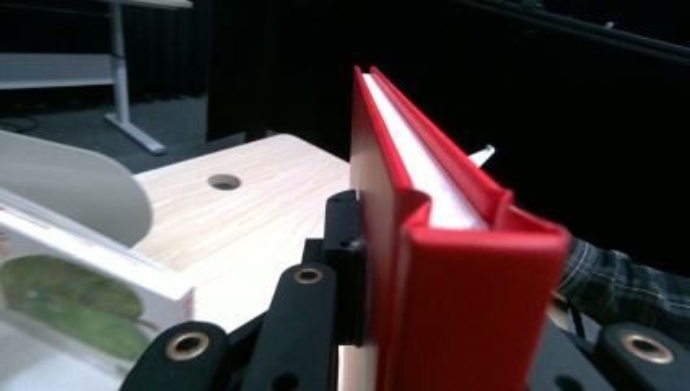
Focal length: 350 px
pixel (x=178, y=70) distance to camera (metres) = 2.44
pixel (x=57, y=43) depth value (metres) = 1.77
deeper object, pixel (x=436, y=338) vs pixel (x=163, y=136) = pixel (x=163, y=136)
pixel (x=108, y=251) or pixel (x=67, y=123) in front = pixel (x=108, y=251)
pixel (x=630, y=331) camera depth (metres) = 0.06
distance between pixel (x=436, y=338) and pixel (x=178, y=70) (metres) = 2.80
